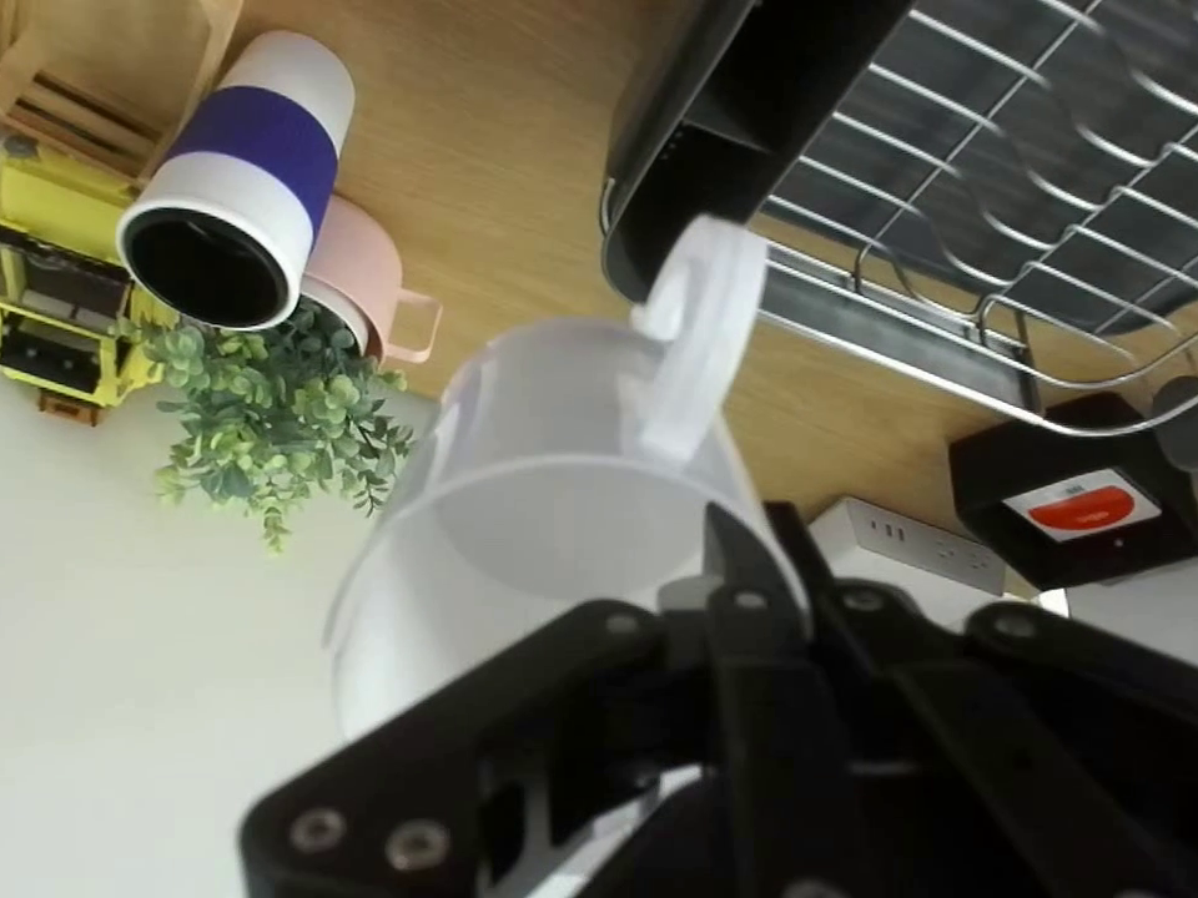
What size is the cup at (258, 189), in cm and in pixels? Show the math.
True size ~ 17.1 cm
Endpoints: (175, 310), (343, 67)
Apparent size = sqrt((343 - 175)**2 + (310 - 67)**2) = 295 px
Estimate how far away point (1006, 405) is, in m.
0.540
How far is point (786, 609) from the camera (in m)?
0.127
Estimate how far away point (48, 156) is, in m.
0.584
